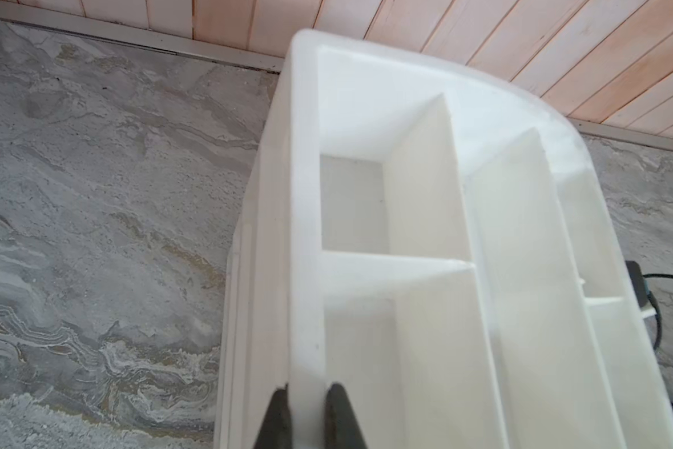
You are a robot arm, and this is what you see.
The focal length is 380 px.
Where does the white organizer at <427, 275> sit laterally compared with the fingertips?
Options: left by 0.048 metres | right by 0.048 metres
right by 0.048 metres
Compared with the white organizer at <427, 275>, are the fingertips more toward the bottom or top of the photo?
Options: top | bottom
bottom
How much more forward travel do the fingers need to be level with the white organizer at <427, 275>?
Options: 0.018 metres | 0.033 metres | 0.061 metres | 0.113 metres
0.061 metres
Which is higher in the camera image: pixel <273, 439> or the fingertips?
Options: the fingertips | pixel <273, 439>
the fingertips
